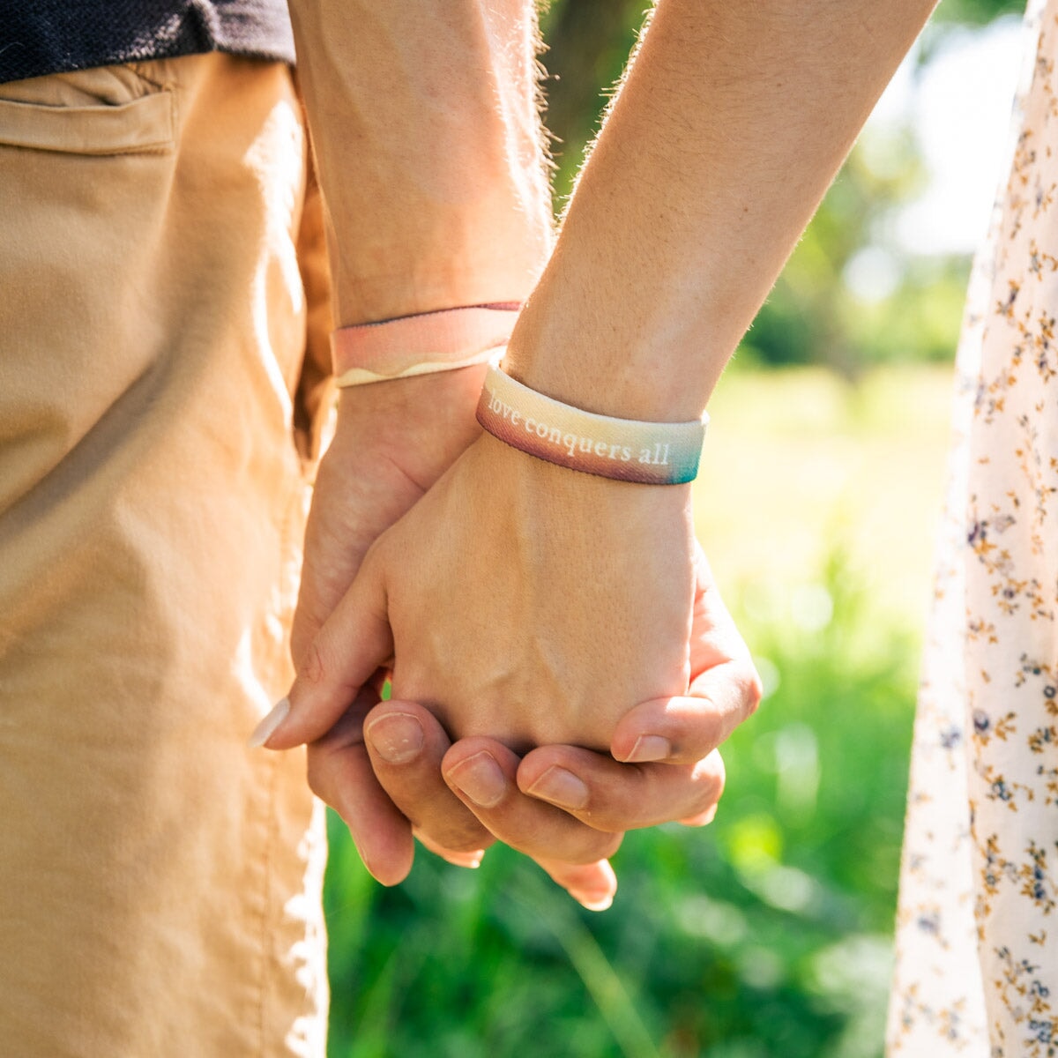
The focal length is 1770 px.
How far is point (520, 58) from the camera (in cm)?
54.2
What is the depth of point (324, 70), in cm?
49.6
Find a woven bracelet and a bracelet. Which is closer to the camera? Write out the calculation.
Woven bracelet: pixel (422, 344), depth: about 50.5 cm
Bracelet: pixel (589, 435), depth: about 45.2 cm
Compare the depths: 45.2 < 50.5
Closer to the camera: bracelet
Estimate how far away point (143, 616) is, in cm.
46.3
